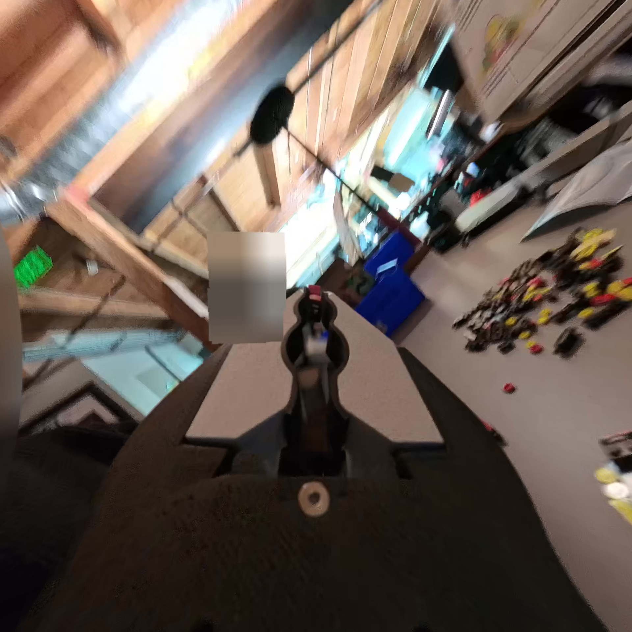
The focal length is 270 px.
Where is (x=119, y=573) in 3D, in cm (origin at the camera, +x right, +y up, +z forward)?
(-3.0, -4.0, 4.1)

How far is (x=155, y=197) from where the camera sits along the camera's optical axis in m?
2.25

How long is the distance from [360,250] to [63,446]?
1240 mm

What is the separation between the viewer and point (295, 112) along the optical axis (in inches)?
189.96

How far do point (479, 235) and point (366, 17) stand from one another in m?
5.01

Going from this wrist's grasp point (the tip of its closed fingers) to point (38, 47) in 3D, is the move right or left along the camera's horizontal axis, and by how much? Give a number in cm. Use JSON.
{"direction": "left", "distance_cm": 190.3}

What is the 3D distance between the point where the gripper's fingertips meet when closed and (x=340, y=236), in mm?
1576

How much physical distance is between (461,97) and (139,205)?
2524mm

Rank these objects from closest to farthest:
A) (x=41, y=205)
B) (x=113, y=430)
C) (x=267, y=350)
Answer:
(x=267, y=350), (x=113, y=430), (x=41, y=205)

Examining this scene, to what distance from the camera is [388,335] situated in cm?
60.1

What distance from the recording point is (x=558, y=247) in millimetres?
312

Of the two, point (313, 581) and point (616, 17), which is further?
point (616, 17)

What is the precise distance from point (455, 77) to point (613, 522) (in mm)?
2243

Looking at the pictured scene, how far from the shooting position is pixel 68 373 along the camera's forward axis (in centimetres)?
367.4

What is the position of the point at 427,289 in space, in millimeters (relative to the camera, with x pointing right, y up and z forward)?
(264, 63, 628)

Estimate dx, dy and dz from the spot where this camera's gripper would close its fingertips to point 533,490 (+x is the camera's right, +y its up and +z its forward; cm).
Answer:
(13.2, -12.1, 0.9)

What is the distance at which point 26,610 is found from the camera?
164mm

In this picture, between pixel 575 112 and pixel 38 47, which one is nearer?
pixel 575 112

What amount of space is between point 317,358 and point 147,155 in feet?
9.44

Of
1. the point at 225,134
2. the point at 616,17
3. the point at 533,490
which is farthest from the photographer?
the point at 225,134

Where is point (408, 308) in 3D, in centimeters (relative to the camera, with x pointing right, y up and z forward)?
(20.7, 1.7, 59.3)

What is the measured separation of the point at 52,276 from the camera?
10.418 feet

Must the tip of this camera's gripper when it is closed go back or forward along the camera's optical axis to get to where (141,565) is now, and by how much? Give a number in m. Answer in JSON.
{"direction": "back", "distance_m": 0.111}

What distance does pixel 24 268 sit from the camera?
221.3 cm

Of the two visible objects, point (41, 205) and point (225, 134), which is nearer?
point (41, 205)

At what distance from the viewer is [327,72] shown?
183.65 inches

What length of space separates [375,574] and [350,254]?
1.55m
